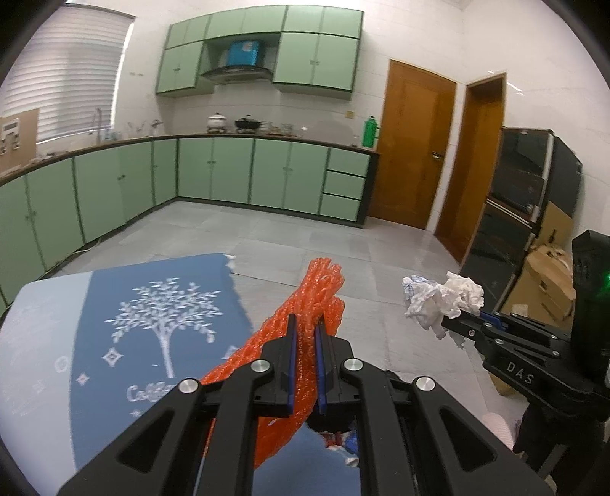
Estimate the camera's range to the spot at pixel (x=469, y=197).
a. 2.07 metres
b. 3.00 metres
a.
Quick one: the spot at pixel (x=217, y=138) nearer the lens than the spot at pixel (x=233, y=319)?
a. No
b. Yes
a.
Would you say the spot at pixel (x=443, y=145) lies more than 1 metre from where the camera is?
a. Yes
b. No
a.
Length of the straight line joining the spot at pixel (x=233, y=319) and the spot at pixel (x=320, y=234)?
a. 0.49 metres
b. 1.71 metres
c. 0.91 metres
b.
